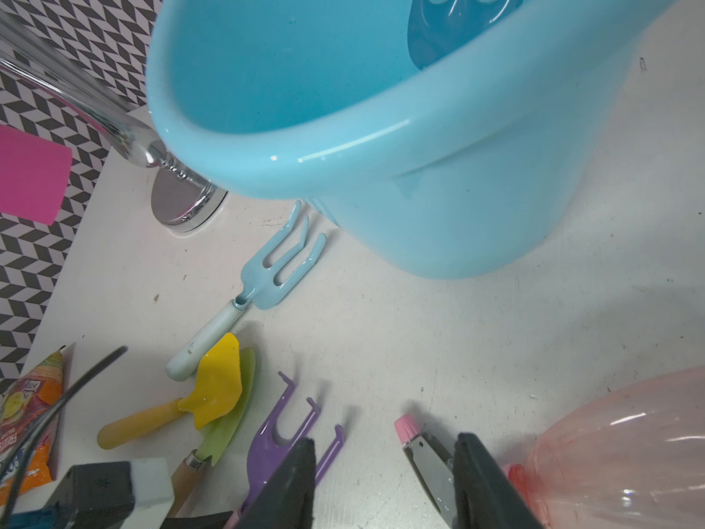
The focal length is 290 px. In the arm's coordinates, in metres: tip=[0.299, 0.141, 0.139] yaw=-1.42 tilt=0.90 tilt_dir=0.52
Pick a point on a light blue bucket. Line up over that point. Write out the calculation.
Light blue bucket: pixel (381, 120)
Spot straight below the gripper: (449, 419)
Offset right in the picture ~ 0.022 m, ignoring height (the point only appears left of the landing spot because of the viewpoint)
Offset up in the picture ~ 0.069 m
Picture right, in the arm's axes = (cos(yaw), sin(yaw)) = (cos(-1.42), sin(-1.42)) = (0.150, -0.989)
Picture up, in the arm's axes = (-sin(yaw), cos(yaw)) = (0.989, 0.150)
Move = offset right * picture right + offset up * picture up = 0.022 * (0.150, -0.989) + 0.069 * (0.989, 0.150) = (0.072, -0.011) m
Target = tip + move = (0.299, 0.141) + (0.072, -0.011) = (0.371, 0.130) m
Length of the move = sqrt(0.072**2 + (-0.011)**2) = 0.073 m
Lined up already (within 0.02 m)? 0.073 >= 0.02, so no
